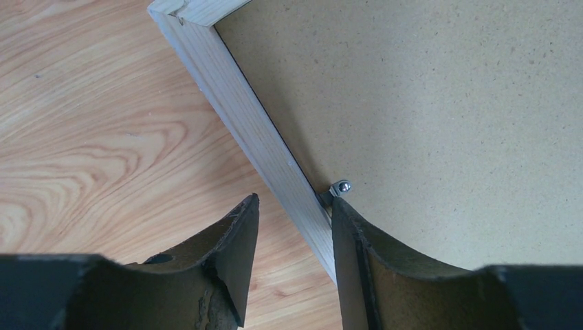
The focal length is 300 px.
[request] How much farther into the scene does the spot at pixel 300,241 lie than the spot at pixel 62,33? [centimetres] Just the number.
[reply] 5.8
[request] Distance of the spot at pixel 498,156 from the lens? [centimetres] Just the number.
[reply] 15.1
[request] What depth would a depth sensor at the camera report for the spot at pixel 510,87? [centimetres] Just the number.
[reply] 13.4
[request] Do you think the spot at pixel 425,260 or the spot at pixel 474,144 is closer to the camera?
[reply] spot at pixel 425,260
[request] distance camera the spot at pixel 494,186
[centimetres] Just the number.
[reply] 15.9
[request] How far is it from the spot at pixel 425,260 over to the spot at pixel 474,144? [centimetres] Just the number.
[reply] 9.8
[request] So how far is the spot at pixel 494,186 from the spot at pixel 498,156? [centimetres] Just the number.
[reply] 1.9
